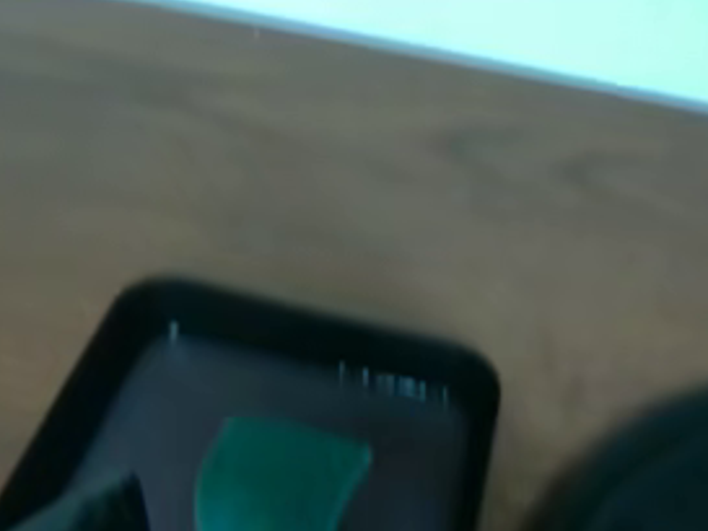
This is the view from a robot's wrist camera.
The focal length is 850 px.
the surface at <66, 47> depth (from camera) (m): 0.603
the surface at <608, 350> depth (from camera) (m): 0.454
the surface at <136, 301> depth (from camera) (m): 0.420
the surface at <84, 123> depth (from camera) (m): 0.553
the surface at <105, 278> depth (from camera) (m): 0.472
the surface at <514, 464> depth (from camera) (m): 0.410
